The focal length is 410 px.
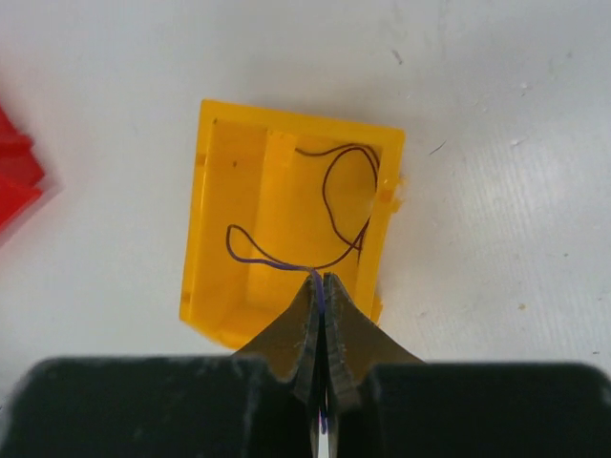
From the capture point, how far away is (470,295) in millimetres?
289

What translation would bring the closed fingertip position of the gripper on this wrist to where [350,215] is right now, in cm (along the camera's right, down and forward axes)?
(2.9, -2.8, 15.4)

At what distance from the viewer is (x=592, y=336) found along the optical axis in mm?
270

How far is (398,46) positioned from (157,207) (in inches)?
9.10

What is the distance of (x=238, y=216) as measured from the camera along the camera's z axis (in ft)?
0.963

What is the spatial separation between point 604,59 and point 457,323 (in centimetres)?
19.5

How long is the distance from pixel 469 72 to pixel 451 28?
0.031 metres

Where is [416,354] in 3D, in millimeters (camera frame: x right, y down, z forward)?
(84, 95, 310)

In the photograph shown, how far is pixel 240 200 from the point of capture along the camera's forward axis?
0.954 feet

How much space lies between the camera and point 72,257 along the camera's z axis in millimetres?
392

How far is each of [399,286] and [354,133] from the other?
0.134 meters

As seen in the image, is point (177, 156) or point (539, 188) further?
point (177, 156)

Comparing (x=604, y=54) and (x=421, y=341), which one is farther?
(x=421, y=341)

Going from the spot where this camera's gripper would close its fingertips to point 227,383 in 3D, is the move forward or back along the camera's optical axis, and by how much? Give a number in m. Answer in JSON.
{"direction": "back", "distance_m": 0.118}

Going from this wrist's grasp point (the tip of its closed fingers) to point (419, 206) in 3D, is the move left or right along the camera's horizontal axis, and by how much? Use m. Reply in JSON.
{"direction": "right", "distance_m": 0.076}

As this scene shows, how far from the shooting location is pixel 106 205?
0.371m

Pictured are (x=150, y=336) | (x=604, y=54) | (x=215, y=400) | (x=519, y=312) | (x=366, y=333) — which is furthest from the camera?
(x=150, y=336)

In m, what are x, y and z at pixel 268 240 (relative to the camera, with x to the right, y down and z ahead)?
(-0.030, 0.009, 0.326)

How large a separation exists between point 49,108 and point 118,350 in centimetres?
22.9

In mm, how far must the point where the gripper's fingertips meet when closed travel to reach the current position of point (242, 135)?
155

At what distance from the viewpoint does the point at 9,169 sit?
0.348 metres

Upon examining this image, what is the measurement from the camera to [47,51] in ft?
1.196

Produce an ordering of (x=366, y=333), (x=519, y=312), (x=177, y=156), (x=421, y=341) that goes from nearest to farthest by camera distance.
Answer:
1. (x=366, y=333)
2. (x=519, y=312)
3. (x=421, y=341)
4. (x=177, y=156)

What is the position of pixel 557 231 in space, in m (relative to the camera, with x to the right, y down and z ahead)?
(0.166, 0.001, 0.265)

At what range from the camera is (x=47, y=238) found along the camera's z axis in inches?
15.64

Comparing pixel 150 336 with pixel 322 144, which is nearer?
pixel 322 144

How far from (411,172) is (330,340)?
22.1cm
